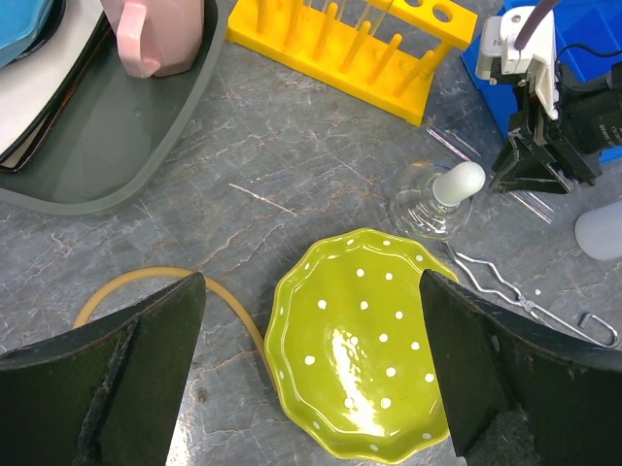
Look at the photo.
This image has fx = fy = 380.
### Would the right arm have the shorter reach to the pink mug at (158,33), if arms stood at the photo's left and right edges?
no

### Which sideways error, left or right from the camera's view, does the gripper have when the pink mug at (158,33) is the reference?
right

